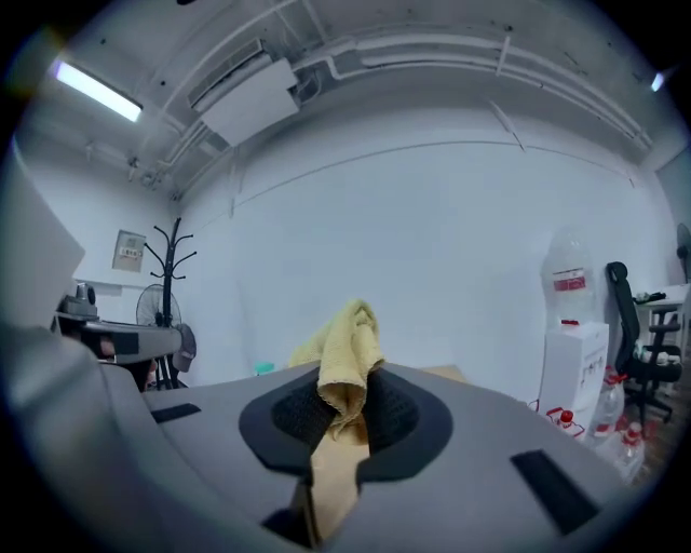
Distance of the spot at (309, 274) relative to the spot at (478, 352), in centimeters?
Estimated: 114.3 centimeters.
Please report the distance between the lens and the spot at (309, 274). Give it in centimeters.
That's 110.9 centimeters.
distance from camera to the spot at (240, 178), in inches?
64.0 inches, roughly.
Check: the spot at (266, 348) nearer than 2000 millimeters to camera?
yes
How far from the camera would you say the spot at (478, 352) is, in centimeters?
71.8 centimeters from the camera.
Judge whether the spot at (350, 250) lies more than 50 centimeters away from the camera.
yes
